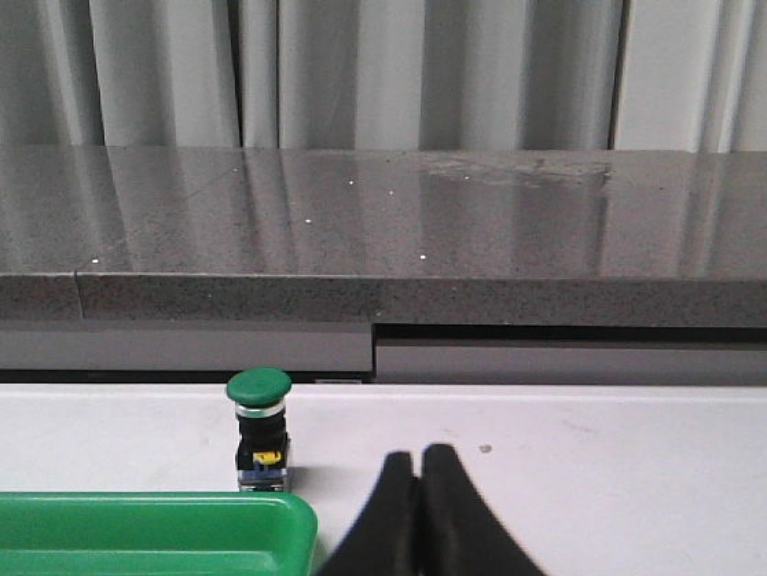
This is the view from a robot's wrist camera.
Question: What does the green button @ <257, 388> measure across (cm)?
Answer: 3.7

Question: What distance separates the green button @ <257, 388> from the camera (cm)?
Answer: 39.9

